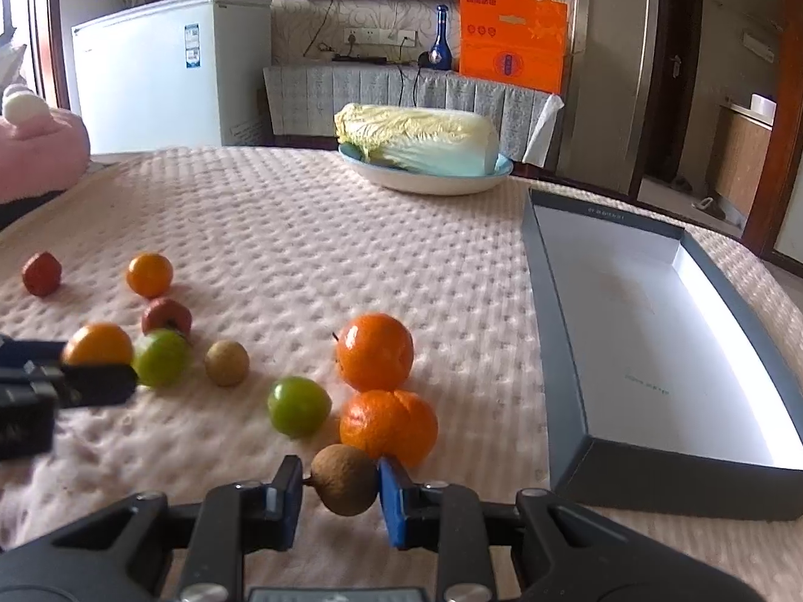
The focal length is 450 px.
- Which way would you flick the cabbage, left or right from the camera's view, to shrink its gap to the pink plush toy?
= left
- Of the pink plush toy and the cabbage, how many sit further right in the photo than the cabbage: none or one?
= none
